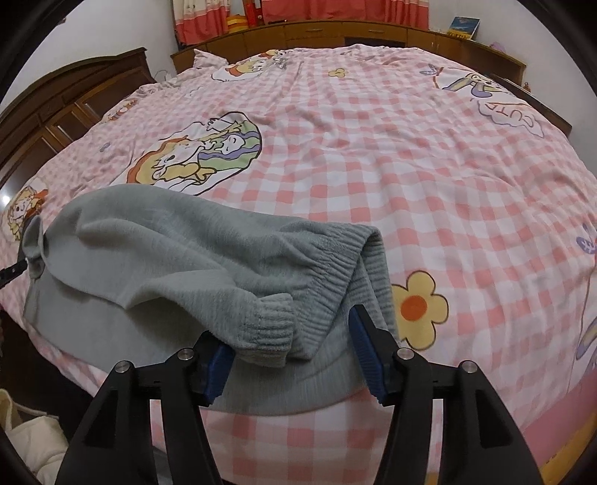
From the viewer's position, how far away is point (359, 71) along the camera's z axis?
1.431 ft

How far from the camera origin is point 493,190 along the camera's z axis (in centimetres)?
18.3

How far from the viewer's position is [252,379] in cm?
12.6

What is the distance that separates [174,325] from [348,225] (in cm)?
14.1

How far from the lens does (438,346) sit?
0.393ft

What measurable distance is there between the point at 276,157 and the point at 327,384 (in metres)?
0.26

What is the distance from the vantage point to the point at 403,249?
15.7 cm

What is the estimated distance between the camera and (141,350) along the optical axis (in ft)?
0.46

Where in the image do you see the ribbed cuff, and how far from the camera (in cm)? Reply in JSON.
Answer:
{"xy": [269, 328], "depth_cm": 10.0}

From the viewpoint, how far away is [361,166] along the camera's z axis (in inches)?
8.90

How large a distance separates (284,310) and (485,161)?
1.050 feet

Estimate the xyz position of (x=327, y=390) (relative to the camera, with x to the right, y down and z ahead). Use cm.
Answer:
(1.7, 8.4, 12.0)

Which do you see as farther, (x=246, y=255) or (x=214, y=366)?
(x=246, y=255)

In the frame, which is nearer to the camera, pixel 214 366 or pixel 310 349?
pixel 214 366

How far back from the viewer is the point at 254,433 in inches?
4.50

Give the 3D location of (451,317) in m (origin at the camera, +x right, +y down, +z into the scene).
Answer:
(0.103, 0.045, 0.126)

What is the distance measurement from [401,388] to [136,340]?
0.19 metres

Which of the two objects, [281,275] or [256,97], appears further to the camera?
[256,97]
